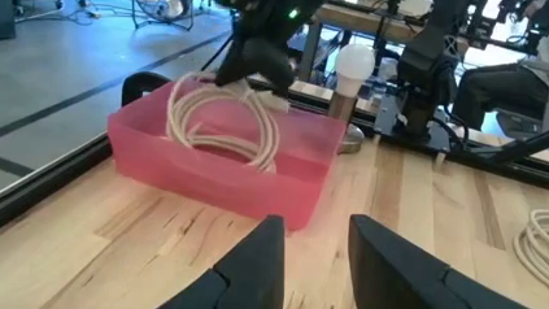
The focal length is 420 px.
What distance is there between point <239, 299> and point <527, 157>?
A) 77.7 centimeters
B) 166.7 centimeters
Answer: A
So how far is point <400, 111> from point <29, 197>?
A) 200.2 centimeters
B) 29.5 centimeters
C) 105.8 centimeters
D) 55.9 centimeters
Answer: D
Who's farther from the camera here, point <239, 299> or point <29, 197>?
A) point <239, 299>
B) point <29, 197>
Answer: B
Where along the depth axis is point <46, 149>, counting from the camera?
A) 25.9 centimeters
B) 51.7 centimeters
C) 103.0 centimeters
D) 205.2 centimeters
Answer: D
How far is it from point <73, 230> over to point <454, 39>?
A) 17.9 centimeters
B) 9.8 centimeters
C) 59.0 centimeters
D) 32.5 centimeters
Answer: C
Need to know if point <73, 230> is further from the camera than point <527, 157>.
A) No
B) Yes
Answer: A
